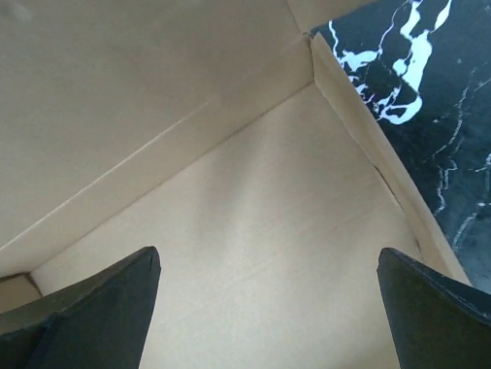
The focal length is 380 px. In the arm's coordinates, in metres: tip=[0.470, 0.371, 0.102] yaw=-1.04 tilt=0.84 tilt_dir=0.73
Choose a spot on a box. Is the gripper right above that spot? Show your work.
Box: pixel (206, 121)
Where the gripper would land: (299, 230)
Gap right in the image ≈ -0.044 m
Gap up in the image ≈ 0.062 m
Image right, in the arm's axes = (cos(yaw), sin(yaw)) = (cos(-1.04), sin(-1.04)) = (0.506, -0.862)
Image up, in the arm's axes = (-sin(yaw), cos(yaw)) = (0.862, 0.506)
Move = gap right × image right + gap up × image up = -0.044 × (0.506, -0.862) + 0.062 × (0.862, 0.506) = (0.031, 0.069) m
Target = tip + move = (0.470, 0.371) + (0.031, 0.069) = (0.501, 0.440) m
Length of the move = √(0.031² + 0.069²) = 0.076 m
Lined up (within 0.02 m)? 0.076 ≥ 0.02, so no
